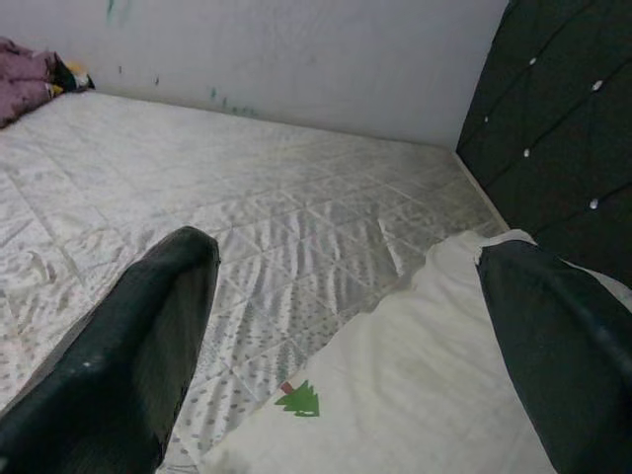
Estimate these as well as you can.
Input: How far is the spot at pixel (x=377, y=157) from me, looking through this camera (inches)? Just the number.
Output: 46.8
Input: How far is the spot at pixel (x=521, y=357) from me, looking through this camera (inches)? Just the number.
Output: 3.3
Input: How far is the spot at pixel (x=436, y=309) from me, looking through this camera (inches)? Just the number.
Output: 17.9
